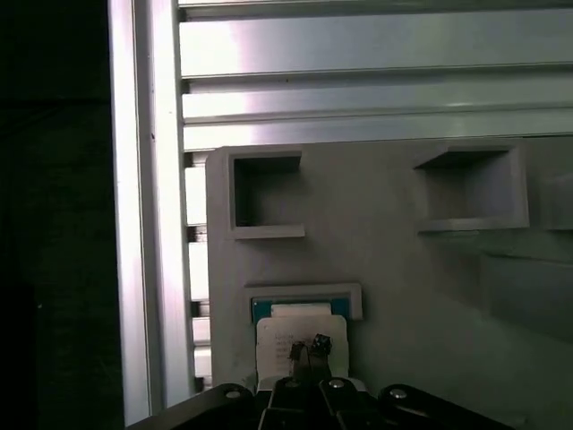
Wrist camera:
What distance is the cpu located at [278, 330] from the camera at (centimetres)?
16.6 centimetres
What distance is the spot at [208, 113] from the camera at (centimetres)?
19.2 centimetres
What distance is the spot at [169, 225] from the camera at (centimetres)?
18.9 centimetres
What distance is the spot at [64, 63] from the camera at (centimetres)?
101.1 centimetres
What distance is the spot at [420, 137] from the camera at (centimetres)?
19.3 centimetres
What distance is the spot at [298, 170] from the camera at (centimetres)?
18.3 centimetres
